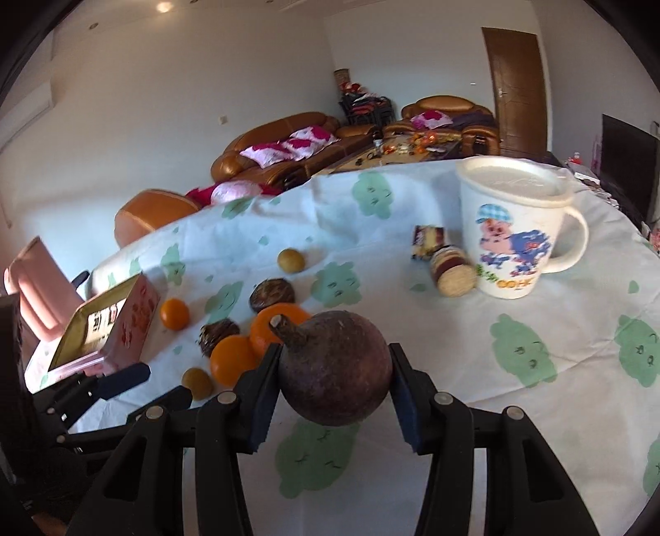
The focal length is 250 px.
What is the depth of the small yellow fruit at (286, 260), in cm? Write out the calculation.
True size ≈ 2.9 cm
Edge pixels: (277, 260), (304, 260)
Size in the image = 304 - 277 = 27 px
Depth = focal length · true size / size in the image = 250 · 2.9 / 27 = 26.9 cm
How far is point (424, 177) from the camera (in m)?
0.26
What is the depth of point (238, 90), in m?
2.23
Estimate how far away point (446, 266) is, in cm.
18.3
